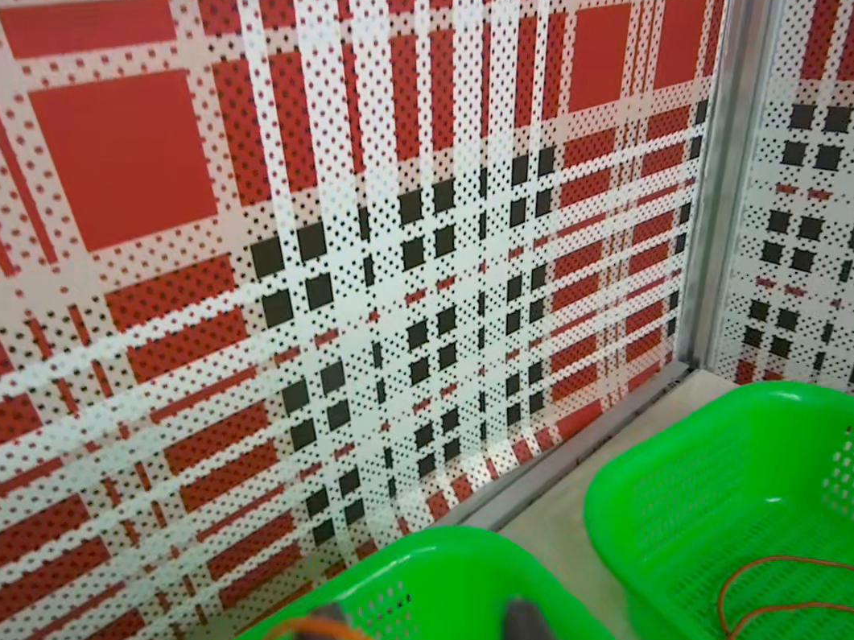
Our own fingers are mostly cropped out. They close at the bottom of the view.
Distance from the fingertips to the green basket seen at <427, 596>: 11.4 inches.
